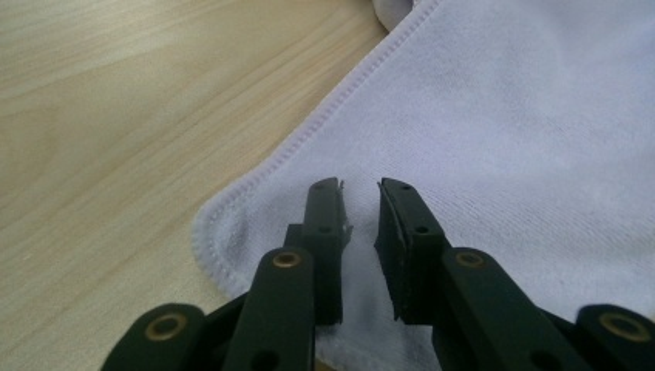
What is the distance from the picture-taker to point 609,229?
11.0cm

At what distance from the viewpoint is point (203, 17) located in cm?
15.0

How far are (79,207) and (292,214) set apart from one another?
68 millimetres

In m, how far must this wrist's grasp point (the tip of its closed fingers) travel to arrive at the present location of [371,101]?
0.039

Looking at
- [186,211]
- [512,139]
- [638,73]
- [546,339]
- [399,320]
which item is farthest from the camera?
[638,73]

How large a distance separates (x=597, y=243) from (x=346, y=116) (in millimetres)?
91

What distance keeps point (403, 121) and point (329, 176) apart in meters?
0.039

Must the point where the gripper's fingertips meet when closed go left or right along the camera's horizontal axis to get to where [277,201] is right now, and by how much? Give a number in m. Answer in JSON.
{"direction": "left", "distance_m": 0.024}

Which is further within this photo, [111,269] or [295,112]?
[295,112]

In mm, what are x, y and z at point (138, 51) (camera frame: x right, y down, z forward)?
(-77, -54, 135)

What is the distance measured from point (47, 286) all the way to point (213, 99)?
8.0 cm

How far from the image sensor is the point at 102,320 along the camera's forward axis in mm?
92

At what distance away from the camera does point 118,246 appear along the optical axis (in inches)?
3.98

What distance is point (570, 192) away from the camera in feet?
0.389

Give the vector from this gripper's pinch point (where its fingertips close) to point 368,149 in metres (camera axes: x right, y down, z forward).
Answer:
(0.004, -0.020, 0.001)

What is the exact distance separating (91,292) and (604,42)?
252mm

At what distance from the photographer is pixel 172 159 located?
0.384 feet

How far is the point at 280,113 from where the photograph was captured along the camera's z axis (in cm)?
13.4

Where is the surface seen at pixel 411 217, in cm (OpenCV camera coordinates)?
(2.0, 0.7, 7.9)

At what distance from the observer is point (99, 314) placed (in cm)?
9.2

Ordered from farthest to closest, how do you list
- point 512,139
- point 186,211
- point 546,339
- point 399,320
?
point 512,139, point 186,211, point 399,320, point 546,339

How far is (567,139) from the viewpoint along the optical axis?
139 millimetres

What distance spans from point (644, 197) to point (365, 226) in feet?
0.355

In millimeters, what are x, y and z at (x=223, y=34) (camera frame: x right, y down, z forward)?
(-46, -67, 148)

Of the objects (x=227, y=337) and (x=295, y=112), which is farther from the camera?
(x=295, y=112)

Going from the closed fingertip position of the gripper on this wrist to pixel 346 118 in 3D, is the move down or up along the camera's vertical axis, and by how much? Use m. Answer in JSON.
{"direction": "up", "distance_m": 0.031}
